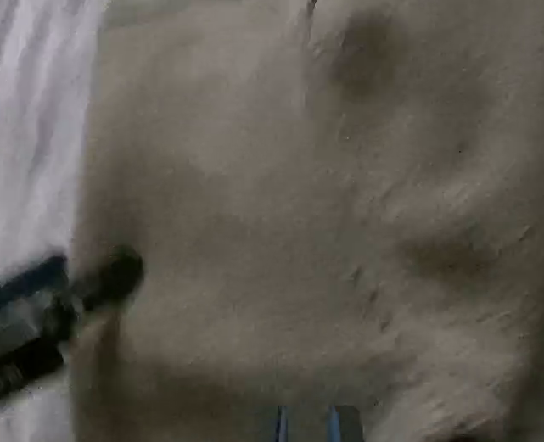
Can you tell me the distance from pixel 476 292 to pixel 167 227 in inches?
5.03

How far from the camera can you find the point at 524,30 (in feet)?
0.461

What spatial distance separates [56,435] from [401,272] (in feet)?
0.838

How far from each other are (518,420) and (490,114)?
93 mm

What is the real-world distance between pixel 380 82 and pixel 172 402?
148 millimetres

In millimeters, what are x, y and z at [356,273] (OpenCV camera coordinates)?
(27, 17, 164)

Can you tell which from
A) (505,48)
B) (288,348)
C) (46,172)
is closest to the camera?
(505,48)

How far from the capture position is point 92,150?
0.250 m

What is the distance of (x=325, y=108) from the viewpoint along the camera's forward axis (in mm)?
174

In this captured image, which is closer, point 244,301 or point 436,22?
point 436,22

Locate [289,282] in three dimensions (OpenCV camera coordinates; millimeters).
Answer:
(6, 21, 178)

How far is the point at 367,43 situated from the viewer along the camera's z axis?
16.4 cm

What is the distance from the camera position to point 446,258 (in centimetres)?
14.5

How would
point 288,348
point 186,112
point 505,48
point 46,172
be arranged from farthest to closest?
point 46,172, point 186,112, point 288,348, point 505,48

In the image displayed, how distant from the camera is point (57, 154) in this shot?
0.339 meters

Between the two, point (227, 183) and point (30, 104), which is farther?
point (30, 104)

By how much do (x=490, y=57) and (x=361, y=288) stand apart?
0.275 ft

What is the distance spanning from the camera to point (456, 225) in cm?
14.2

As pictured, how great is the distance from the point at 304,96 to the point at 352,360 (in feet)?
0.298

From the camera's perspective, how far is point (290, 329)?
175 mm

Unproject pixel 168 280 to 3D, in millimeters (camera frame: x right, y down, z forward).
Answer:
(-43, 24, 213)

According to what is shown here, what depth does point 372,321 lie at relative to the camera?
0.159 meters

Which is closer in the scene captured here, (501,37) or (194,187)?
(501,37)
